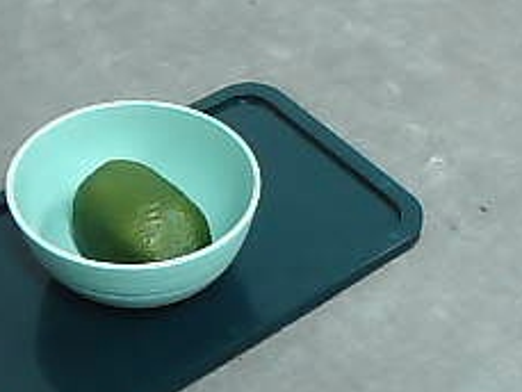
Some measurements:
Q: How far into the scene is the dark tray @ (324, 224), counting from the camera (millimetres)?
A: 556 millimetres
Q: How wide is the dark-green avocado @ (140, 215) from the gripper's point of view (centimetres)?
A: 6.4 centimetres
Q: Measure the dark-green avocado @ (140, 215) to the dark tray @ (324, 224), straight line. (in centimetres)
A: 11.2 centimetres
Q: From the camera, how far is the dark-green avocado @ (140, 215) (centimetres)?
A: 48.7 centimetres
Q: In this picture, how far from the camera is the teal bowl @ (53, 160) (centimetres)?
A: 50.9 centimetres
